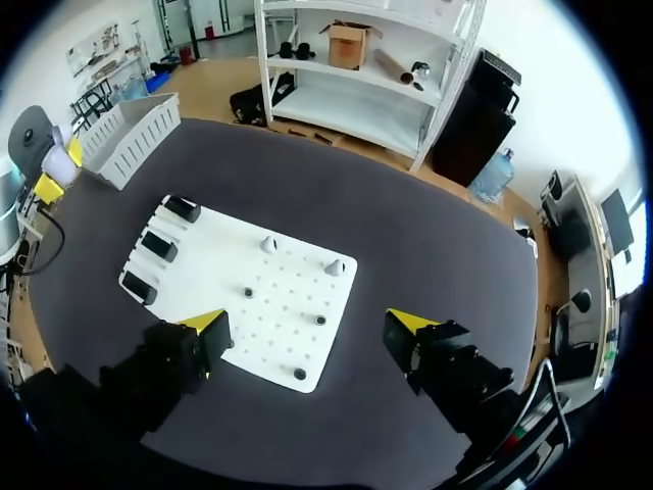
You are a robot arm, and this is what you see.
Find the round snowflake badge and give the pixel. I'd need a view that shows the round snowflake badge, and this one doesn't.
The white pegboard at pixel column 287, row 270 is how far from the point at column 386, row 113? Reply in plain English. In the real scene, the point at column 386, row 113 and the white pegboard at pixel column 287, row 270 are separated by 65.0 inches, point to point.
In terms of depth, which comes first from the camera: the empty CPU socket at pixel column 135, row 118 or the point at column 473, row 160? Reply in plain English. I can't find the empty CPU socket in this picture.
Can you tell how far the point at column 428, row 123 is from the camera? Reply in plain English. The distance between the camera and the point at column 428, row 123 comes out to 48.6 inches.
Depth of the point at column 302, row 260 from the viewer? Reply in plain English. In camera coordinates, the point at column 302, row 260 has a depth of 9.6 inches.
